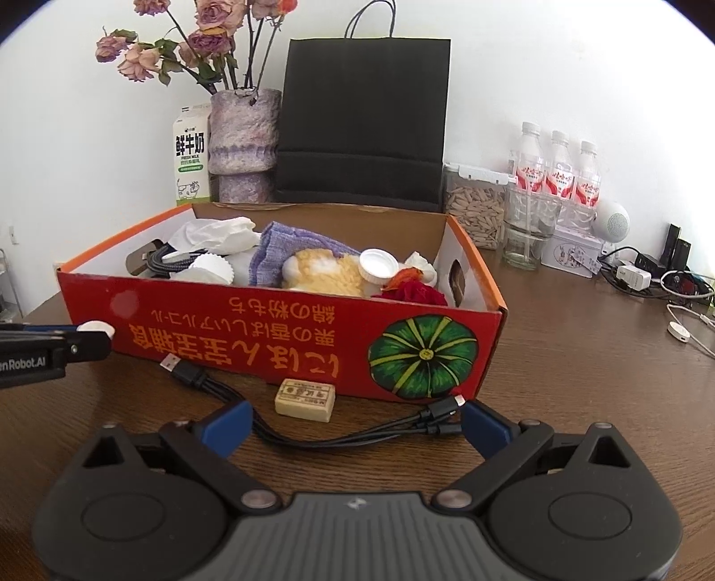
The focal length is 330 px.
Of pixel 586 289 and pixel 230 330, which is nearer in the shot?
pixel 230 330

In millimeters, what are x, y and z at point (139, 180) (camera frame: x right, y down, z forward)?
(-532, -347, 627)

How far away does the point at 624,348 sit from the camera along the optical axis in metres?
0.268

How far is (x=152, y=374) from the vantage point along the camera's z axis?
0.201m

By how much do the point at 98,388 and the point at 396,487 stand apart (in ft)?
0.690

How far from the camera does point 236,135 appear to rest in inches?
17.40

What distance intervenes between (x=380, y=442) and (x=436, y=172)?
401 millimetres

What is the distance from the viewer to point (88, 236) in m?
0.732

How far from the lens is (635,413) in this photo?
0.616 ft

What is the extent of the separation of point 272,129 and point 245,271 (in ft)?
1.135

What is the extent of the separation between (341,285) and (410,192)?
0.310 meters

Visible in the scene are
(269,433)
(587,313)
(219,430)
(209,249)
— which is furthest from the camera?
(587,313)

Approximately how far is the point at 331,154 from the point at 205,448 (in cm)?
48.0

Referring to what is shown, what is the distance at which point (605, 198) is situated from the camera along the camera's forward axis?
471mm

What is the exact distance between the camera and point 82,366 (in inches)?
7.76

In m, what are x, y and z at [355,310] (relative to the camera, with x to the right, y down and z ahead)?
(-0.001, -0.006, 0.166)

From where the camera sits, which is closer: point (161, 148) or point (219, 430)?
point (219, 430)

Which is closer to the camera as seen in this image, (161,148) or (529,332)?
(529,332)

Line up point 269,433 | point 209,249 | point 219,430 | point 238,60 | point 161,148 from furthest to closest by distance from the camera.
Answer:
point 161,148 > point 238,60 > point 209,249 > point 269,433 > point 219,430

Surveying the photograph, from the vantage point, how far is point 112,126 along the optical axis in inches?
21.90

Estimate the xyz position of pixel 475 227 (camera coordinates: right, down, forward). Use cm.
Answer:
(18.3, -14.8, 47.9)

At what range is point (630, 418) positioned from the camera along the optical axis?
0.183 m

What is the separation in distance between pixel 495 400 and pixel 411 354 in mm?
78
